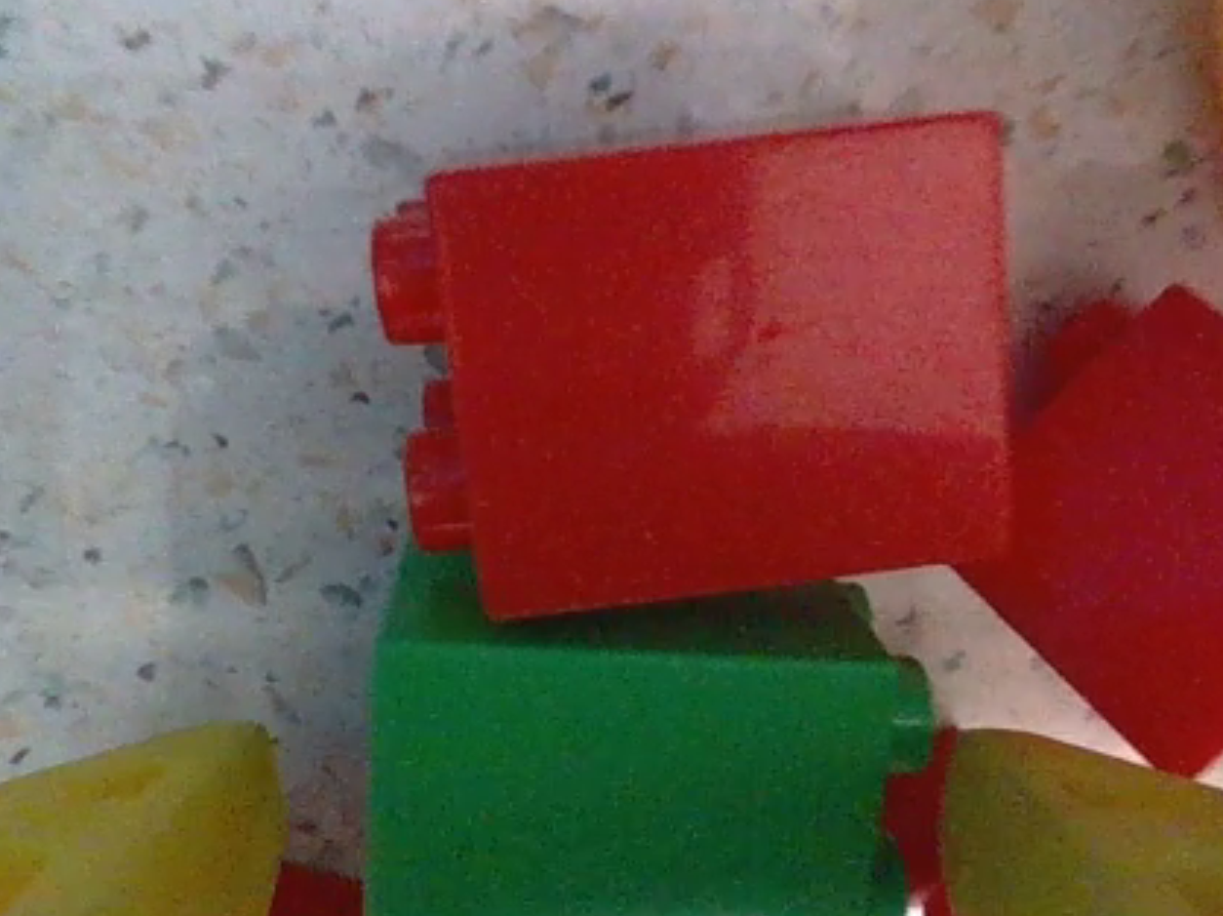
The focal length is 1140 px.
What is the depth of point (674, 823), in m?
0.085
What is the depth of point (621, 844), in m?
0.085
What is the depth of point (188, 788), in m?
0.077
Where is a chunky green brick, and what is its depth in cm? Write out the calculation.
Location: (630, 800)
Edges: (372, 789), (878, 806)
Size in pixels = √((878 - 372)² + (806 - 789)²) = 506 px
Real size ≈ 3.8 cm
Depth = focal length × real size / size in pixels = 1140 × 3.8 / 506 = 8.6 cm
